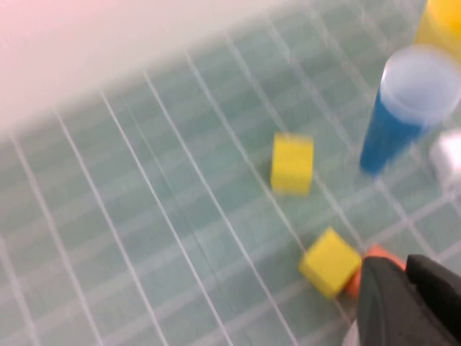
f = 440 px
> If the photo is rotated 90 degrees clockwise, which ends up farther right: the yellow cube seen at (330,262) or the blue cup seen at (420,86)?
the blue cup
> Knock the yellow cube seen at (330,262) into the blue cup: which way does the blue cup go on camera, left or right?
right
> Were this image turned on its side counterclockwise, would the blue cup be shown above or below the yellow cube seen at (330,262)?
above
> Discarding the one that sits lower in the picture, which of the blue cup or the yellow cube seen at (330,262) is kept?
the blue cup
